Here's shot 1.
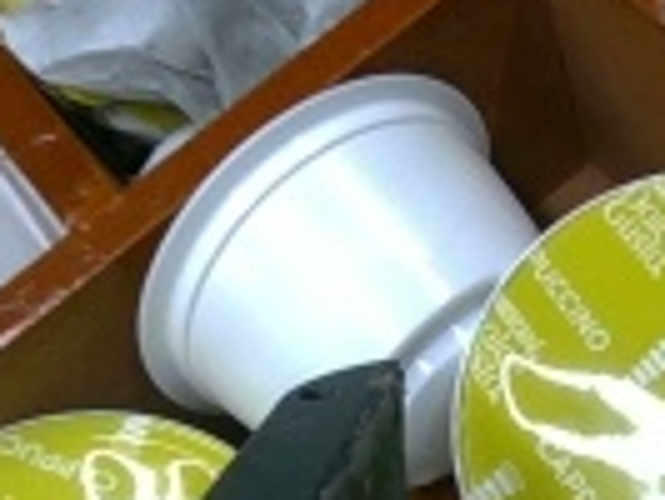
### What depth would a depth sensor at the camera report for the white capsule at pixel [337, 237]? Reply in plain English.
Depth: 4.8 in.

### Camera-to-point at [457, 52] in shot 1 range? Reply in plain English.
Estimated at 5.5 in.

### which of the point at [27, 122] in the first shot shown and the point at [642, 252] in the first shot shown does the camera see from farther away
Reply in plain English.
The point at [27, 122] in the first shot shown is the farther one.

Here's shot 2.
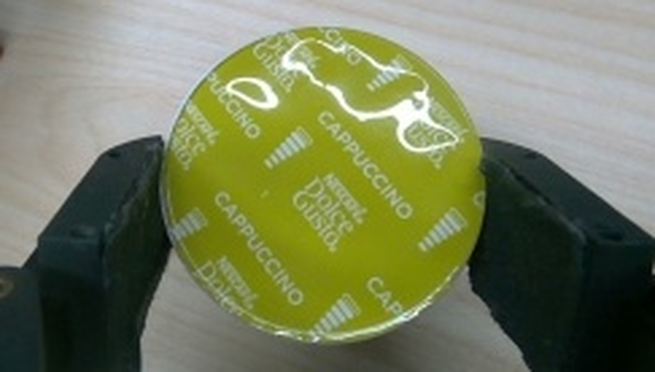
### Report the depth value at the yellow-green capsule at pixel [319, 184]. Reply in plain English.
About 3.5 in.

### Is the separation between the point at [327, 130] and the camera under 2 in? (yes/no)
no

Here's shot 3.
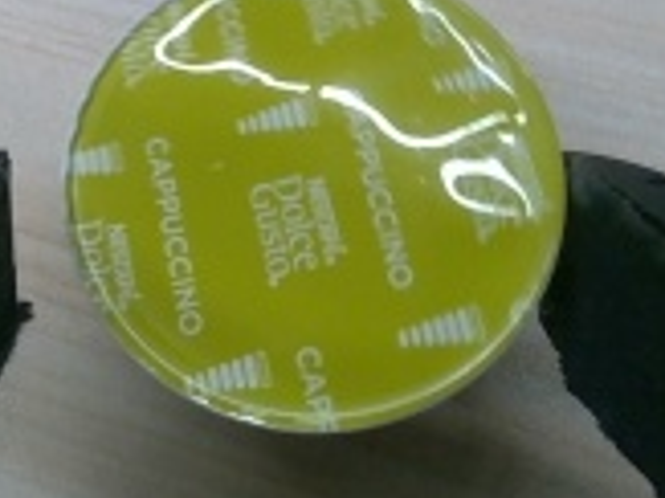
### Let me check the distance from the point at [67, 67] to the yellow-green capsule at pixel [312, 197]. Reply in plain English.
roughly 2.4 in

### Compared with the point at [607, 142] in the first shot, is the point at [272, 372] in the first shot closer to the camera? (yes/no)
yes

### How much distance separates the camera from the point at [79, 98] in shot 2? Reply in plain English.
Approximately 6.0 in.

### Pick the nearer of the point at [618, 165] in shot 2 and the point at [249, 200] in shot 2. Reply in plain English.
It's the point at [249, 200] in shot 2.

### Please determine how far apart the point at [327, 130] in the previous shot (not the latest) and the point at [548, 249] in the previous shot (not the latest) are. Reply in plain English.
About 1.4 in apart.

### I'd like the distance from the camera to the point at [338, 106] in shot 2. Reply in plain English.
3.6 in, roughly.

